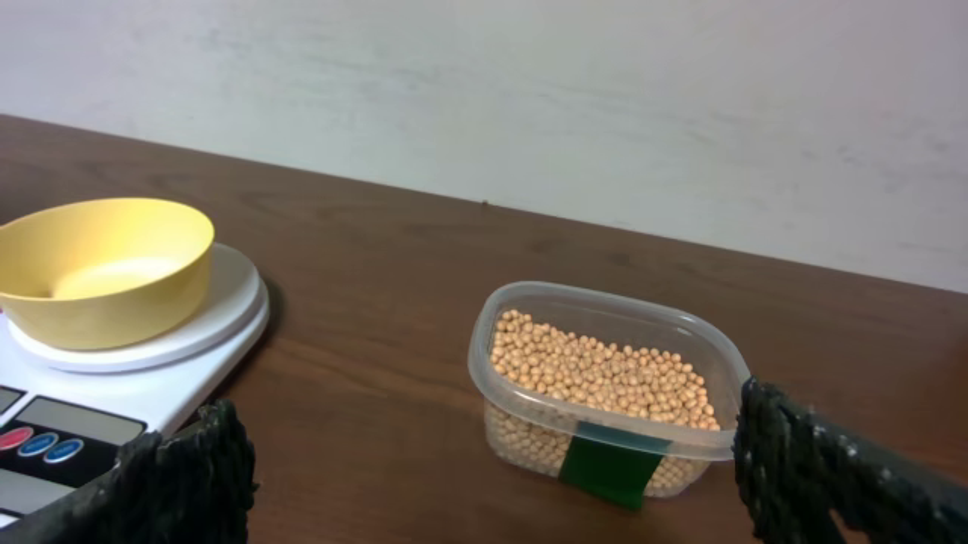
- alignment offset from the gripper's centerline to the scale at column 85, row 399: Left: 8.5 in and down: 4.1 in.
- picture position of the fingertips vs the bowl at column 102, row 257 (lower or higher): Lower.
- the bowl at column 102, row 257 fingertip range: 13.7 in.
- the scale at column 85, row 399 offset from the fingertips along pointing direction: 5.4 in.
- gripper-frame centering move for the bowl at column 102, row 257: Left: 10.1 in and down: 2.3 in.
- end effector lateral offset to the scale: Left: 8.5 in.
